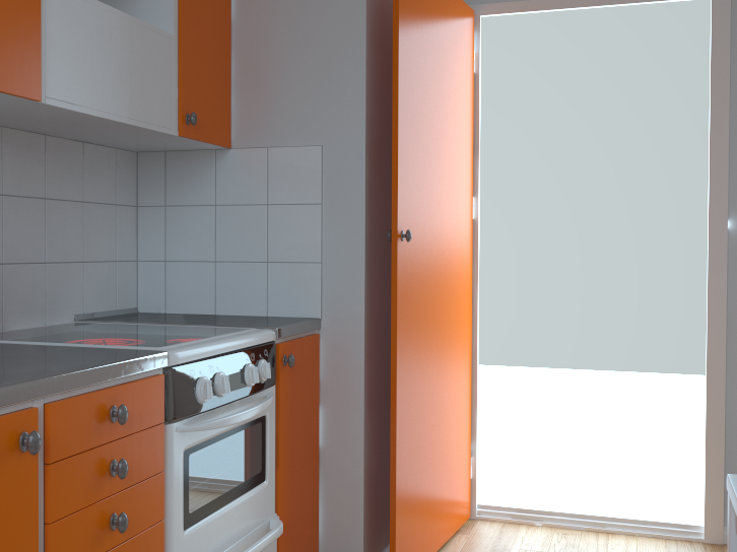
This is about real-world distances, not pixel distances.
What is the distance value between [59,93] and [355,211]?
1044 millimetres

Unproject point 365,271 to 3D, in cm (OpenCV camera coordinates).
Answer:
(-1, -1, 283)

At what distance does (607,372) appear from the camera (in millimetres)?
16029

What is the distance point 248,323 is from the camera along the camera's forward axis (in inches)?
104

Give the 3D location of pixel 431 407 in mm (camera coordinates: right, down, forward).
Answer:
(218, 454, 3128)

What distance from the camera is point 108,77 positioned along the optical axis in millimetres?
2255

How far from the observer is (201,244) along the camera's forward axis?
298 centimetres

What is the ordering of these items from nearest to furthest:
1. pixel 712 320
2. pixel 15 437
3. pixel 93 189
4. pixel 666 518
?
pixel 15 437 < pixel 93 189 < pixel 712 320 < pixel 666 518

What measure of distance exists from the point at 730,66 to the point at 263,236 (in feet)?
6.05

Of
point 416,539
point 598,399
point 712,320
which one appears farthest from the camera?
point 598,399

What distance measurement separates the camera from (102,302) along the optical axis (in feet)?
9.36

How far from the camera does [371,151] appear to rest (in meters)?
2.87

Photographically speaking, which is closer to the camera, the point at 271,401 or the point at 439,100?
the point at 271,401

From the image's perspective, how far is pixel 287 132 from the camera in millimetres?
2884

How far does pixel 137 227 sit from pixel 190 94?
60cm

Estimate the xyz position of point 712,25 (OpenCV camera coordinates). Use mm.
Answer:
(1256, -916, 3342)

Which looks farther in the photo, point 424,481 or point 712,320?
point 712,320

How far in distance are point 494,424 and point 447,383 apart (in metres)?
8.16

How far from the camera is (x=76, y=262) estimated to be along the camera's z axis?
272 centimetres

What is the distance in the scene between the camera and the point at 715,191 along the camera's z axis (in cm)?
336

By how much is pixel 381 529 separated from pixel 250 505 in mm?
815

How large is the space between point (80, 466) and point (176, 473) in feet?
1.21

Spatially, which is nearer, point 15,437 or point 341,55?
point 15,437
